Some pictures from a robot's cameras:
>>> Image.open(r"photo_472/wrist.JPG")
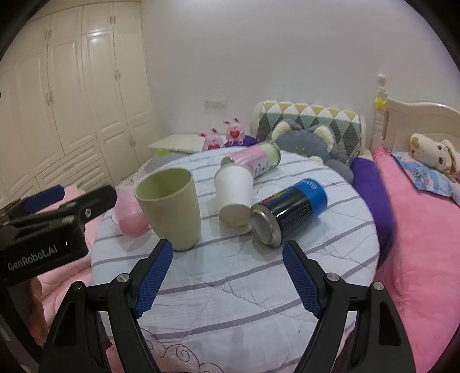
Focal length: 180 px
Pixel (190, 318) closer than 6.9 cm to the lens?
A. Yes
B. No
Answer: B. No
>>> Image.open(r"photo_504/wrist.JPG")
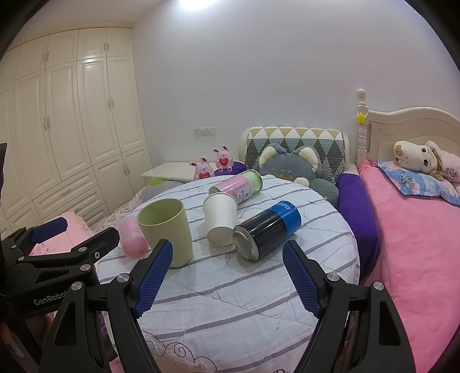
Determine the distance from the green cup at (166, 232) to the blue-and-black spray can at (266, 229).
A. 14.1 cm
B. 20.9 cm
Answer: A. 14.1 cm
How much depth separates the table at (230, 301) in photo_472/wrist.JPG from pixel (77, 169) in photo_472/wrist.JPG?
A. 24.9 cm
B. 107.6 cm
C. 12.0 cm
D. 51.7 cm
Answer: B. 107.6 cm
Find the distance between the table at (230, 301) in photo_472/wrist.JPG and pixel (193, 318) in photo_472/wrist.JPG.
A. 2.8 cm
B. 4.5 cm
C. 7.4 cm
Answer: B. 4.5 cm
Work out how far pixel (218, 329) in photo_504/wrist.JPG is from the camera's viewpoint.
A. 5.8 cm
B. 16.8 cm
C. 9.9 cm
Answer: B. 16.8 cm
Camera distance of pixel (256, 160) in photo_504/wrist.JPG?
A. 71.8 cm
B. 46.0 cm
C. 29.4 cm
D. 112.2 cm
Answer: D. 112.2 cm
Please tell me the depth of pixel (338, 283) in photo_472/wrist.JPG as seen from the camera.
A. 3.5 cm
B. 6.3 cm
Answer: B. 6.3 cm
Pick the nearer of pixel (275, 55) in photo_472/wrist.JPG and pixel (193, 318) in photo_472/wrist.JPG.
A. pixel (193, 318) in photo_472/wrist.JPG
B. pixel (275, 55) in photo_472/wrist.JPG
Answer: A. pixel (193, 318) in photo_472/wrist.JPG
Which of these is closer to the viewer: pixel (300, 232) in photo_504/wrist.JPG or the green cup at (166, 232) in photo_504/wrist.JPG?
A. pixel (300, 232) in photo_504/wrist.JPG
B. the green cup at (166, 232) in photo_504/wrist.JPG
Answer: B. the green cup at (166, 232) in photo_504/wrist.JPG
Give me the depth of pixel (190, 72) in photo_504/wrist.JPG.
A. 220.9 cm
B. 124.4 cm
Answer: B. 124.4 cm
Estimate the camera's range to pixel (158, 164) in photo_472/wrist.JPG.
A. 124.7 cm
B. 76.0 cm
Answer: A. 124.7 cm
